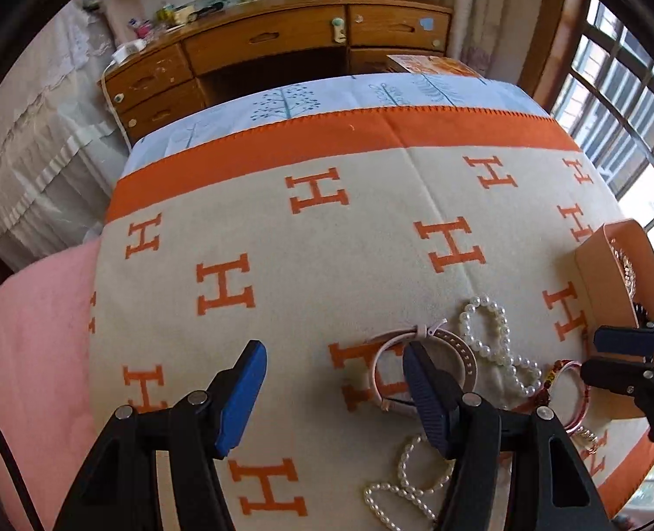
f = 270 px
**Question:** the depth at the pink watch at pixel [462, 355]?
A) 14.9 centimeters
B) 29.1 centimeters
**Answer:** A

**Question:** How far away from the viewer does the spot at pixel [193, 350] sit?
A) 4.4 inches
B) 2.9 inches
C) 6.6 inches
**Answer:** C

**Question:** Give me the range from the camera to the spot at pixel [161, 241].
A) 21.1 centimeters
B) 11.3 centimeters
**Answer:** A

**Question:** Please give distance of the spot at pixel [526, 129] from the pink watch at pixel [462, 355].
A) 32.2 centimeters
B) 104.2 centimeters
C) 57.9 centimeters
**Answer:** A

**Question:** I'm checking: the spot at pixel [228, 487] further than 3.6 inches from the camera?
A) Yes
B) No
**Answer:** A

